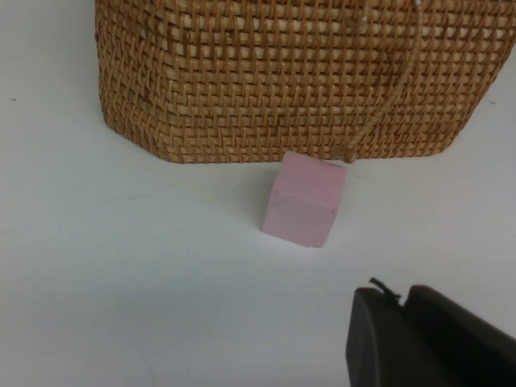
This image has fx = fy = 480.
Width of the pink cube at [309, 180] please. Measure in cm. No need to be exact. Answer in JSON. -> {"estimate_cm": 3}
